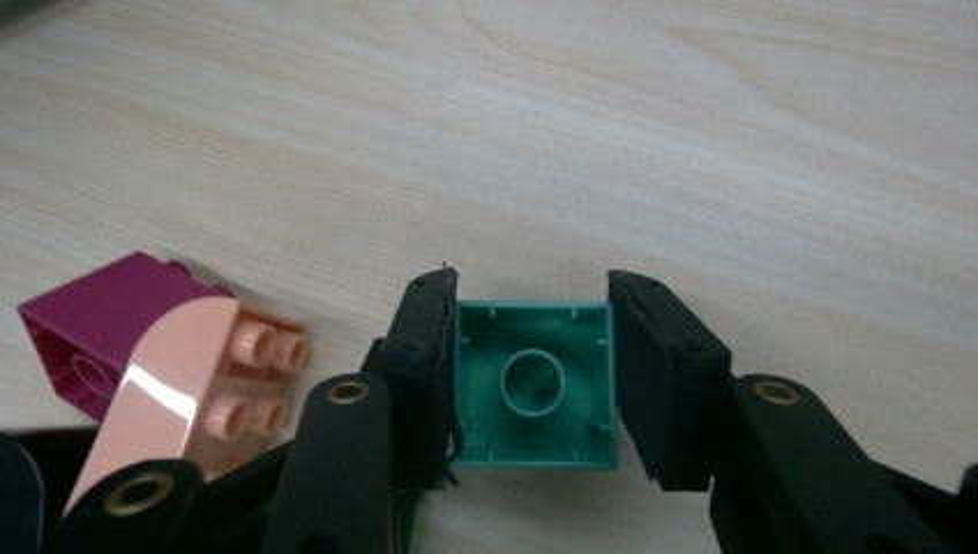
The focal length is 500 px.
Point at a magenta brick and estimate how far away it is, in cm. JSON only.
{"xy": [79, 317], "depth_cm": 11.1}
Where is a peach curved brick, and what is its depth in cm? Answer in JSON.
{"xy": [183, 391], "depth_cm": 10.1}
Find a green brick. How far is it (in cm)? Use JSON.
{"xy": [531, 400], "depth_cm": 9.3}
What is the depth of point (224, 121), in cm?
15.6
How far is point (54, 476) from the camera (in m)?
0.102
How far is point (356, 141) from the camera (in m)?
0.149
